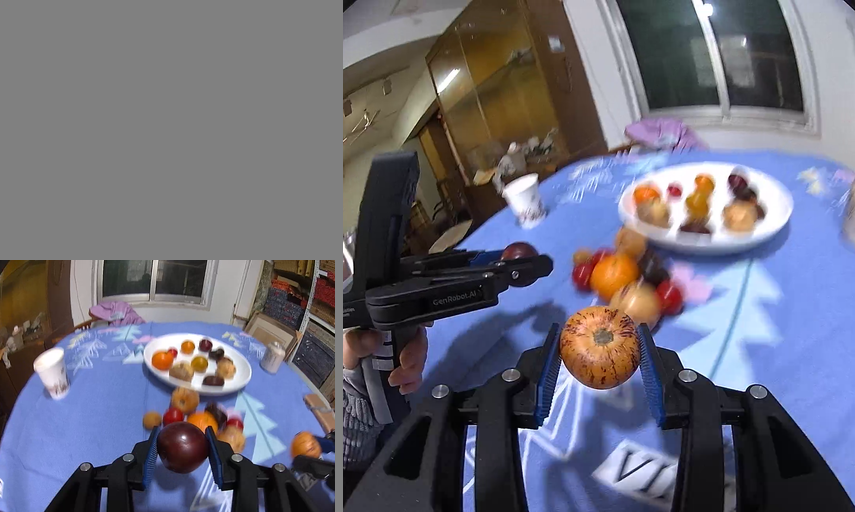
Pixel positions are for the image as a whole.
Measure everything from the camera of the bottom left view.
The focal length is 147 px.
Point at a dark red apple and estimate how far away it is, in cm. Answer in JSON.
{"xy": [183, 448], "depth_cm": 9.5}
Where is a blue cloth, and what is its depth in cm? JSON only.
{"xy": [89, 416], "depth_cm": 21.0}
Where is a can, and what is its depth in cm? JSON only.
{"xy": [272, 357], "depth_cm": 36.8}
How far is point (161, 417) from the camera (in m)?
0.210
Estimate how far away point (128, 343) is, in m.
0.413
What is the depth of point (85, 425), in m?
0.197
